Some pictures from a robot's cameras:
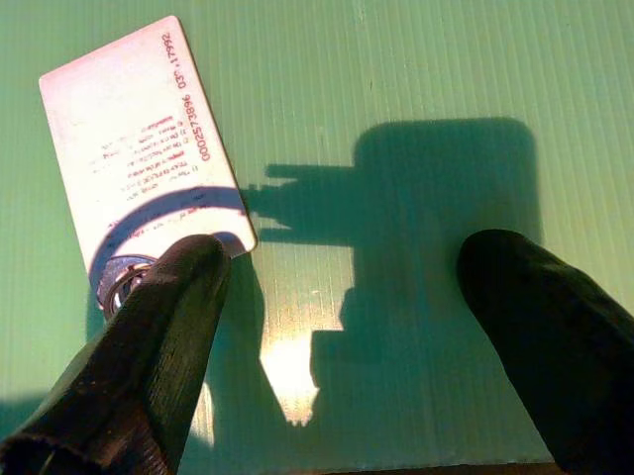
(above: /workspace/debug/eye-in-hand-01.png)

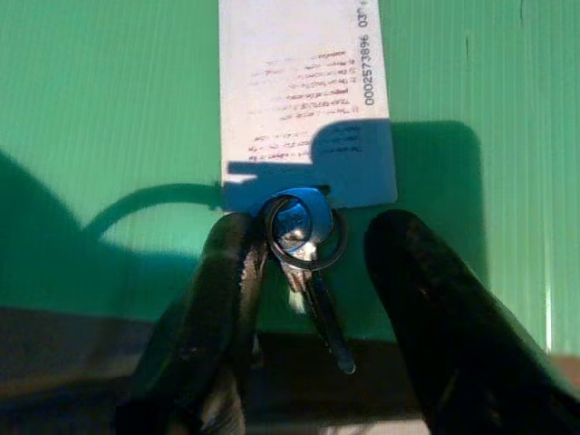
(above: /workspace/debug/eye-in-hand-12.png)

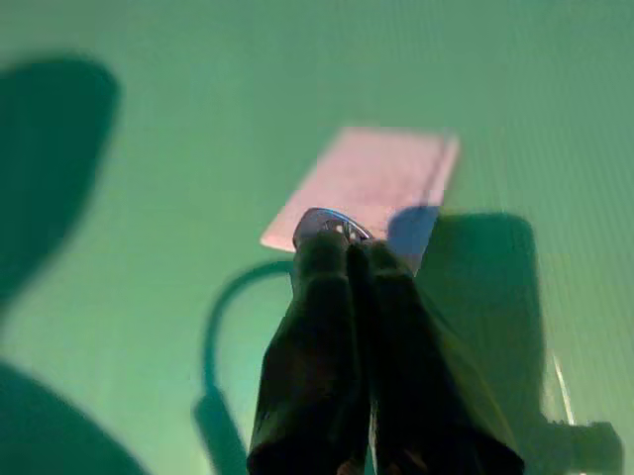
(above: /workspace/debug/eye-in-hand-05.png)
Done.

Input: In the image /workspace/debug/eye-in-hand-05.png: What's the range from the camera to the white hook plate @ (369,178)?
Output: 6.5 inches
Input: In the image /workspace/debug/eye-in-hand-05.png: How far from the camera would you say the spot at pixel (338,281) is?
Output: 2.9 inches
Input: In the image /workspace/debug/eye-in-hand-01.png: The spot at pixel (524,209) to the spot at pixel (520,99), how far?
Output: 1.2 inches
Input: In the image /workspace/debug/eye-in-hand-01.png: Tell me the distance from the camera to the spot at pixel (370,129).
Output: 4.6 inches
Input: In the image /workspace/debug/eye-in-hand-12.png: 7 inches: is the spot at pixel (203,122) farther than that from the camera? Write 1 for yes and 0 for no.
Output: 0
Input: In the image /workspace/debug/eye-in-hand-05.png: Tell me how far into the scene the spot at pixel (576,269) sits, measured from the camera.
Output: 5.4 inches
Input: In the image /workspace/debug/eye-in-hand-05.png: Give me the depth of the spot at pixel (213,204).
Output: 7.2 inches
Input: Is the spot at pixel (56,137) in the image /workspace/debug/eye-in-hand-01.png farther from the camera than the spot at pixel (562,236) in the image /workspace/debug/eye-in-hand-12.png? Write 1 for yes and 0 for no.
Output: 1
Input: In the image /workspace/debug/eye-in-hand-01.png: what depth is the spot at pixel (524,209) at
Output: 4.2 inches
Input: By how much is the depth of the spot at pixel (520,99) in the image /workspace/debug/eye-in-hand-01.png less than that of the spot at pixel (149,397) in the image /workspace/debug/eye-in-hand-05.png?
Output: 1.9 inches
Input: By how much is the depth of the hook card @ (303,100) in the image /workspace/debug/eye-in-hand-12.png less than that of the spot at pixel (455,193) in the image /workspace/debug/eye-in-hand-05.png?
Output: 1.6 inches
